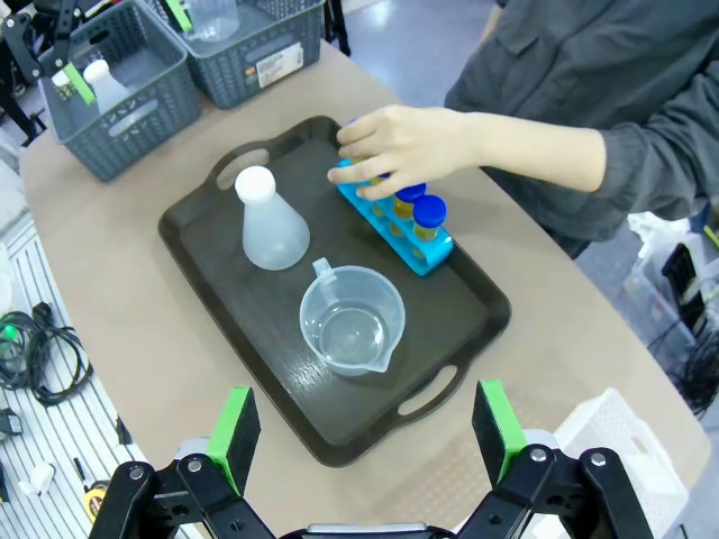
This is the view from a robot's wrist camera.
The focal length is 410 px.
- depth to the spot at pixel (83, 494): 0.503 metres
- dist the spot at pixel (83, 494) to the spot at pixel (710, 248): 2.246 metres
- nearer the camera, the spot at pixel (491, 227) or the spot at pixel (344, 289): the spot at pixel (344, 289)
